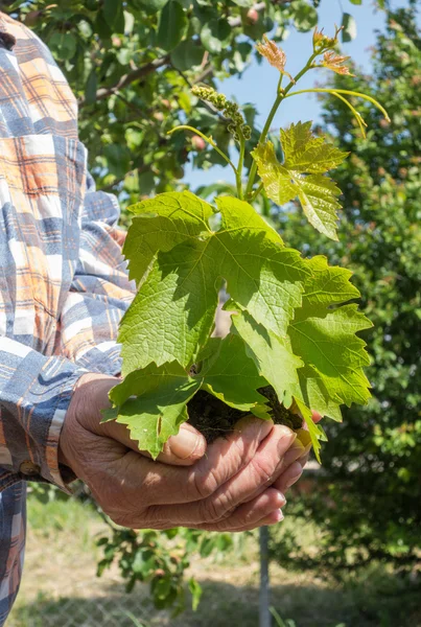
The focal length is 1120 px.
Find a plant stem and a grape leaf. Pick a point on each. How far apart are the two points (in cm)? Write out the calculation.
Plant stem: pixel (272, 115), depth ≈ 89.2 cm
Grape leaf: pixel (201, 279), depth ≈ 87.7 cm
Gap across the image ≈ 14.3 cm
Depth gap = 89.2 − 87.7 = 1.5 cm
Distance = √(gap across the image² + depth gap²) = √(14.3² + 1.5²) = 14.4 cm
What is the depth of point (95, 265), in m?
1.281
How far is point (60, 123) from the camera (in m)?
1.321
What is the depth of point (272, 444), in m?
0.945
